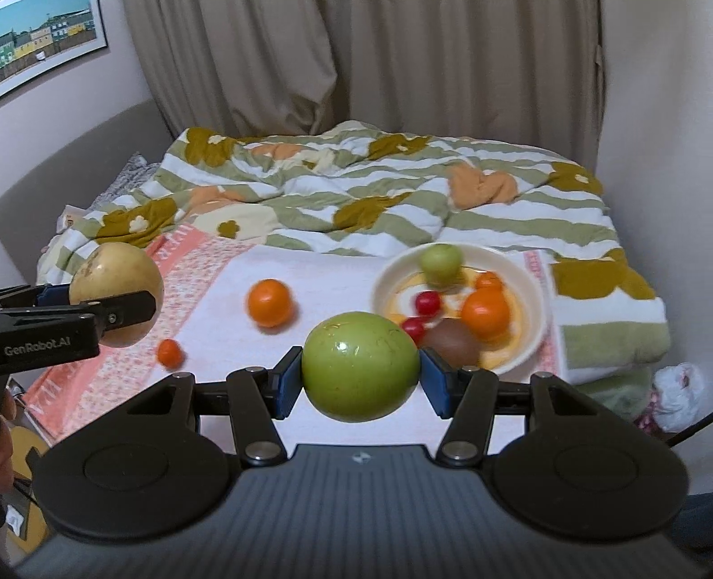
how far is the spot at pixel (x=357, y=134) from the spot at pixel (x=545, y=94) in real life
Measure in centimetres.
Answer: 82.5
Depth comparison between the spot at pixel (x=606, y=469) and the spot at pixel (x=545, y=94): which is farther?
Answer: spot at pixel (x=545, y=94)
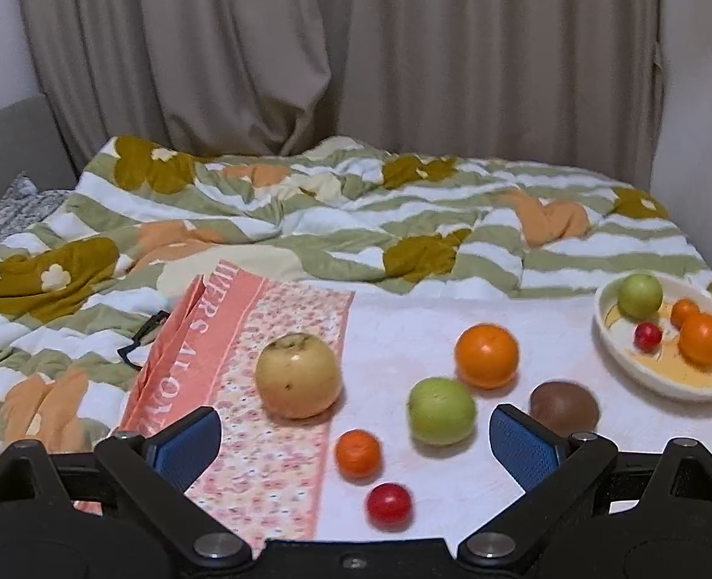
how far is the spot at pixel (x=145, y=39) from the spot at pixel (x=409, y=56) in real life
Measure in centimetres.
Answer: 86.4
Depth comparison between the spot at pixel (x=145, y=39) and the spot at pixel (x=555, y=268): which is farther?
Answer: spot at pixel (x=145, y=39)
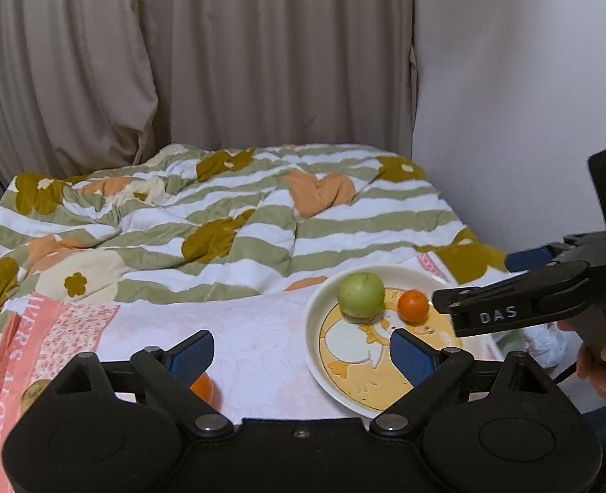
how far is the spot at pixel (x=406, y=166) from the spot at pixel (x=436, y=321) in real life
Measure in centimetres.
Answer: 86.7
Depth comparison between the spot at pixel (x=150, y=268) and the spot at pixel (x=204, y=60): which is farther?
Answer: spot at pixel (x=204, y=60)
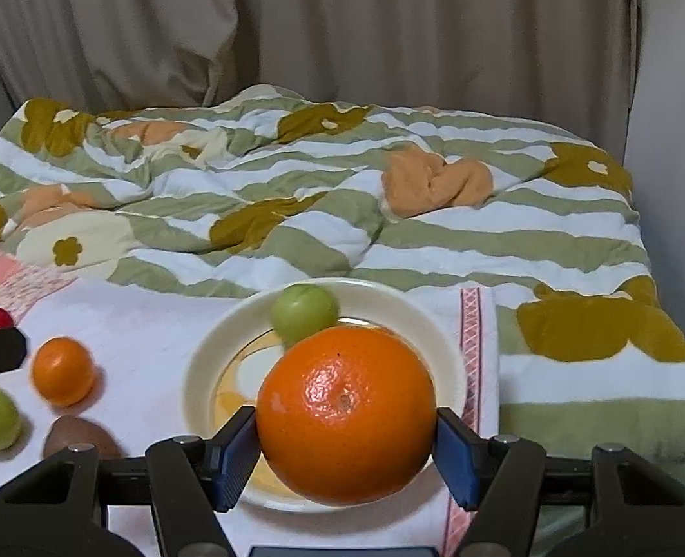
how far is the spot at pixel (x=608, y=385) from the spot at pixel (x=77, y=215) in real life
Measure in centimetres.
Answer: 95.7
Depth comparison between the spot at pixel (x=608, y=385) and the spot at pixel (x=77, y=215): which is farther?
Answer: spot at pixel (x=77, y=215)
